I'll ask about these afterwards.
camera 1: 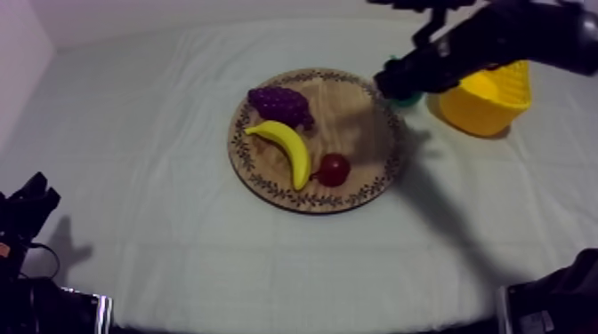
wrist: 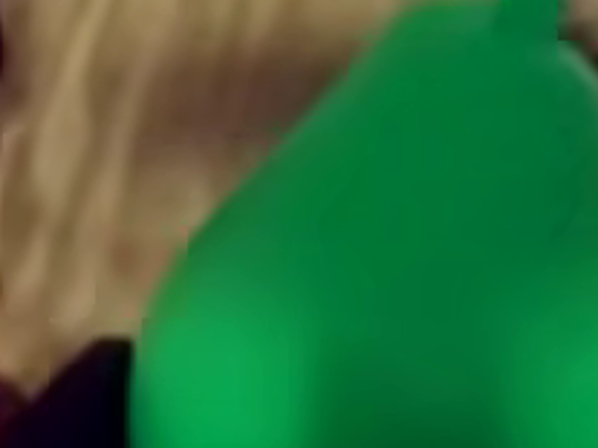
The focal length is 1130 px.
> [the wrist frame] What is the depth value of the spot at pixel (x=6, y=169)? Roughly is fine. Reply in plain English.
The distance between the lens and the spot at pixel (x=6, y=169) is 28 cm.
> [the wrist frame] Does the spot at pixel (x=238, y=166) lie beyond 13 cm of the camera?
yes
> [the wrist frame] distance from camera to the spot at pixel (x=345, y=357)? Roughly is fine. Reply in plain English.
Along the camera's viewing axis, the spot at pixel (x=345, y=357) is 10 cm out.
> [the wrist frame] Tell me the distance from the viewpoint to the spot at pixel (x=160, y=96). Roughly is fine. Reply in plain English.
The camera is separated from the spot at pixel (x=160, y=96) by 27 cm.
